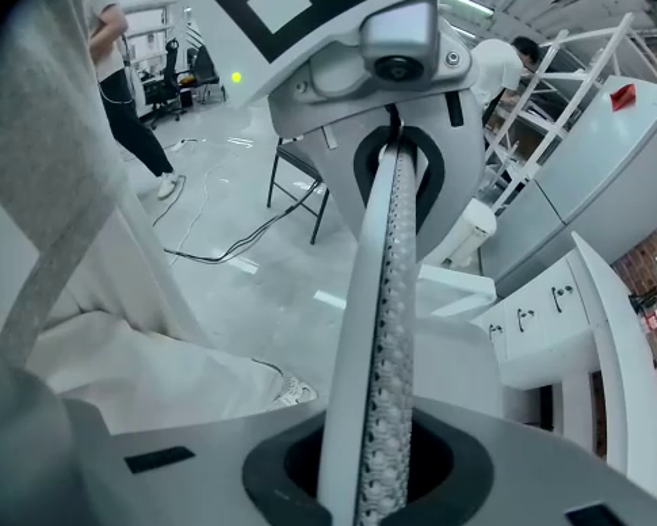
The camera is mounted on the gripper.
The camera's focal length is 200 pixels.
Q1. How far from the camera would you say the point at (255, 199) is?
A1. 1.367 m.

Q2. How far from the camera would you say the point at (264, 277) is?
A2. 1.035 m.

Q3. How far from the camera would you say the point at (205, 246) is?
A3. 1.122 m.

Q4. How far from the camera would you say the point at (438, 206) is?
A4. 0.099 m.

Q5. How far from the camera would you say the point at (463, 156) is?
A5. 0.079 m.

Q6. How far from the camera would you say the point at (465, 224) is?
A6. 0.963 m.

